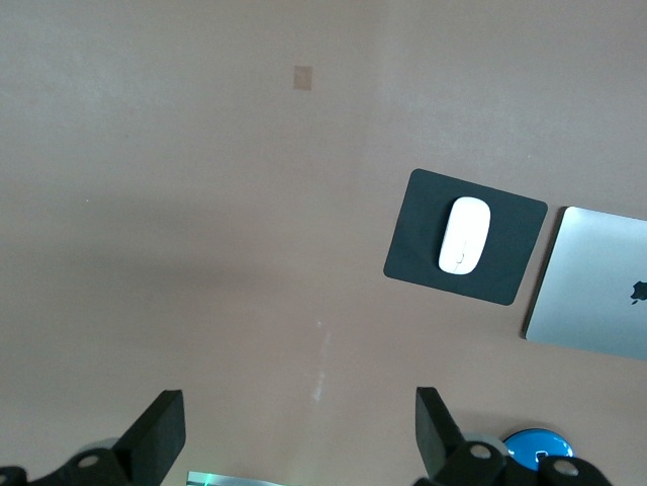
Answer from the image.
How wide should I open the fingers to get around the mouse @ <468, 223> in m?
approximately 0.059m
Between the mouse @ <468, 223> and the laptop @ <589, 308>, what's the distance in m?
approximately 0.244m
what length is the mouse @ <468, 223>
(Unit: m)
approximately 0.112m
